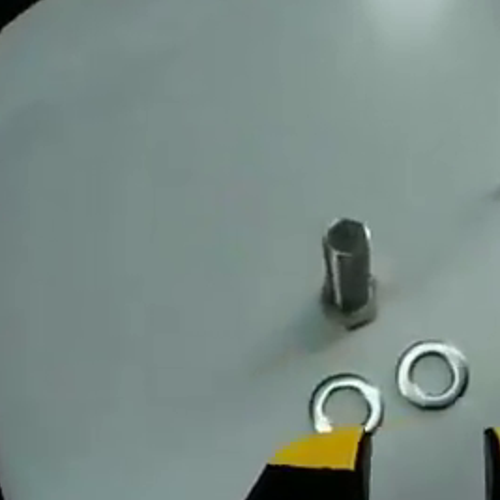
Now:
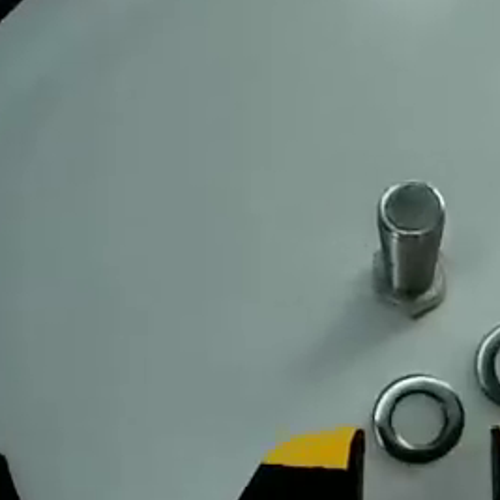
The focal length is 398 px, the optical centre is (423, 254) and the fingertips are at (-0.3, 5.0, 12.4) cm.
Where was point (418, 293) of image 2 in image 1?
[353, 308]
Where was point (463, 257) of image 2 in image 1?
[398, 285]
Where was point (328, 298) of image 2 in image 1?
[283, 309]
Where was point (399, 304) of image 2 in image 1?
[338, 316]
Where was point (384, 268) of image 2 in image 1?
[329, 286]
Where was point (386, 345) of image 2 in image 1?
[324, 351]
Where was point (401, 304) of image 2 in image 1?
[340, 316]
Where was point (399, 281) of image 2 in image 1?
[339, 298]
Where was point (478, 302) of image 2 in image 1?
[406, 321]
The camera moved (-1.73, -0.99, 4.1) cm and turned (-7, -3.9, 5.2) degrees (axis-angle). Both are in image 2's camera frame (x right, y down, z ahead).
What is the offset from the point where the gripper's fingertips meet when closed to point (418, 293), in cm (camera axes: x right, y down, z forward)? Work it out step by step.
In image 1: (353, 308)
Lens distortion: small
Corrected for the turn = (353, 308) rotated by (7, 3.9, -5.2) degrees = (384, 264)
Shift in x = 384 - 418 = -34 px
Pixels from centre = 384 - 423 = -39 px
Depth = (focal length * move right - pixels from centre * move ahead) / shift = (398 * (-1.73) - (-39) * 4.1) / (-34) = (-688.54 - (-159.9)) / (-34) = -528.64 / (-34) = 15.5 cm
Right of the camera = (x - centre x) * depth / focal length = (418 - 423) * 15.5 / 398 = -0.2 cm
Down from the camera = (y - centre y) * depth / focal length = (293 - 254) * 15.5 / 398 = 1.5 cm
From the fingertips = (right, down, depth) - fingertips = (-0.2, 1.5, 15.5) - (-0.3, 5.0, 12.4) = (0.1, -3.5, 3.1) cm
Between the fingers? no
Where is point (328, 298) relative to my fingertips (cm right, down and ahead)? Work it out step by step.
In image 1: (283, 309)
Lens distortion: too large to triangulate
Depth ~ 16.7 cm
Right of the camera = (x - centre x) * depth / focal length = (328 - 423) * 16.7 / 398 = -4.0 cm
Down from the camera = (y - centre y) * depth / focal length = (298 - 254) * 16.7 / 398 = 1.8 cm
From the fingertips = (right, down, depth) - fingertips = (-4.0, 1.8, 16.7) - (-0.3, 5.0, 12.4) = (-3.7, -3.2, 4.3) cm
Between the fingers? no
